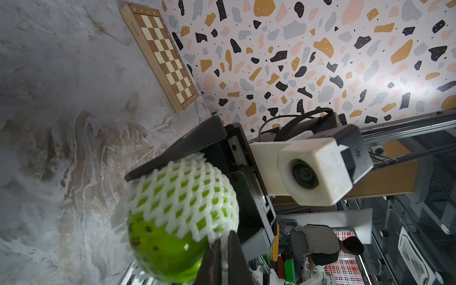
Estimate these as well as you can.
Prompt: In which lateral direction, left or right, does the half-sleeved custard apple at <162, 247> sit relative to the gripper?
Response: Left.

